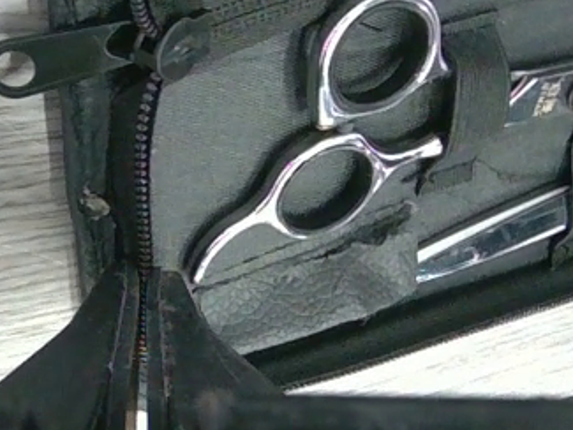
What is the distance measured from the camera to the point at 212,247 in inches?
6.25

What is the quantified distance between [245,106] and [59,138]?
0.037 metres

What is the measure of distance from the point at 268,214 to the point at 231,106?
2.7 cm

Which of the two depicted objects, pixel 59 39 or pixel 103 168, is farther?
pixel 103 168

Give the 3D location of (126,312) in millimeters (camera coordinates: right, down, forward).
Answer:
(-24, 15, 113)

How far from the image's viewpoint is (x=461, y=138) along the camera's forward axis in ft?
0.597

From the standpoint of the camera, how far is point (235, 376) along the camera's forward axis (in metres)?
0.090

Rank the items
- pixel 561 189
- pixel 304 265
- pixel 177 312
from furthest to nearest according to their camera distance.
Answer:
1. pixel 561 189
2. pixel 304 265
3. pixel 177 312

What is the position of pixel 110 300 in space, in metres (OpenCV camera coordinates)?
(-0.028, 0.013, 0.117)

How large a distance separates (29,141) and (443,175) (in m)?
0.101

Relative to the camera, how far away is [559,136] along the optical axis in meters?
0.205

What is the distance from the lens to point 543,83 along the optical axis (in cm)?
18.8

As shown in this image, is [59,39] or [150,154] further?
[150,154]

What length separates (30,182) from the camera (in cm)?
13.3

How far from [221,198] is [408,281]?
0.064m

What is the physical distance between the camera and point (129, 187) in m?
0.138

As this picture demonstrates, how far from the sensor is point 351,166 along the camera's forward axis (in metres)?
0.173

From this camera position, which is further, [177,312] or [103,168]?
[103,168]

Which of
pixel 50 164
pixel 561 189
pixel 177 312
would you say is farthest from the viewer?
pixel 561 189

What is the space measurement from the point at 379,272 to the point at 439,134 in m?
0.036

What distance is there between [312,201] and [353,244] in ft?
0.060

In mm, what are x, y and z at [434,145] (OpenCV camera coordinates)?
(32, -16, 180)

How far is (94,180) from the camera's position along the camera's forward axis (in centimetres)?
13.8
